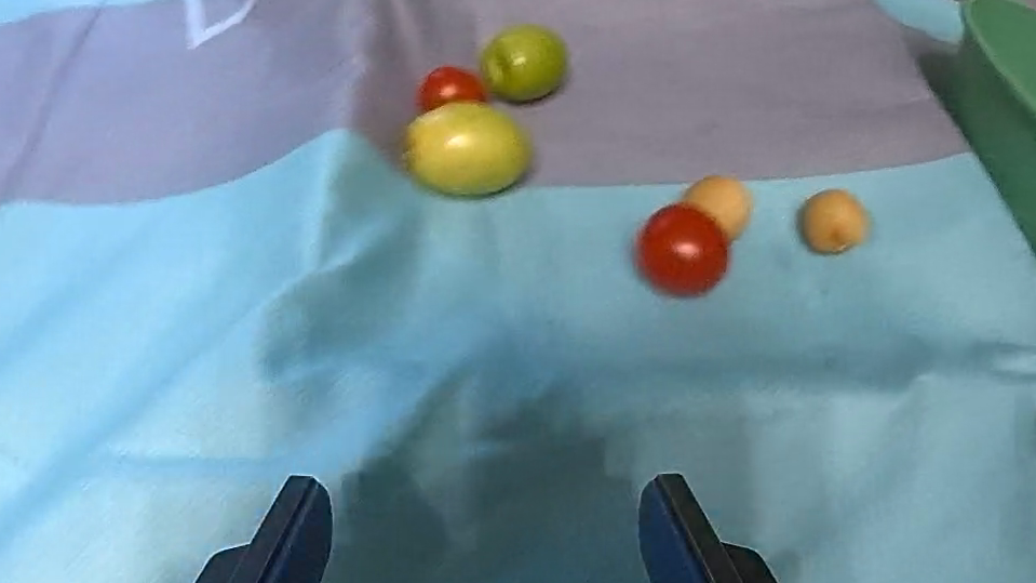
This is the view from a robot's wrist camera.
**Width of the green fruit at x=462, y=147 please. In m, please. A rough figure will do.**
0.05 metres

**Estimate the camera's range to the green fruit at x=462, y=147. In m, please. A rough figure will do.**
0.23 metres

